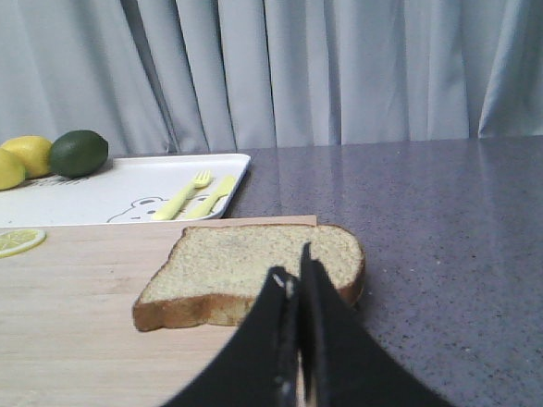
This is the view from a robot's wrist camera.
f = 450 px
The bread at (x=210, y=279) sits 19.0 cm from the gripper's fingertips.
The yellow cutlery at (x=166, y=212) sits 39.8 cm from the gripper's fingertips.
